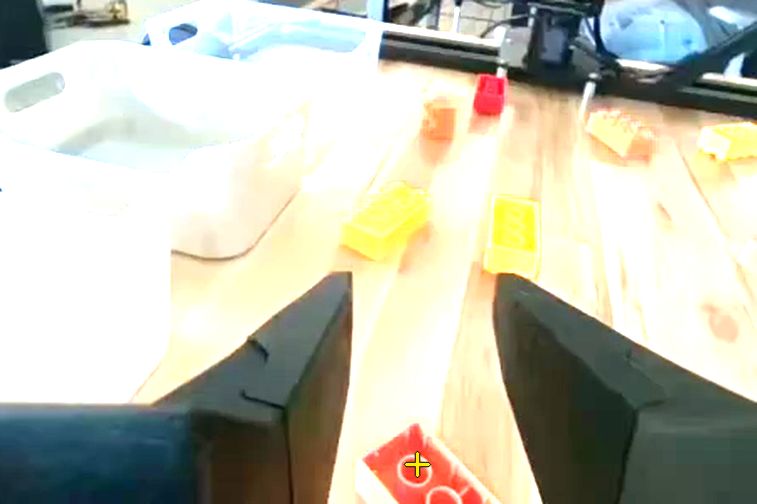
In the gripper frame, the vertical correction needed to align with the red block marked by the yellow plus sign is 0.106 m down.
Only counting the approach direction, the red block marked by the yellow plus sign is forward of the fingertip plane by 0.063 m.
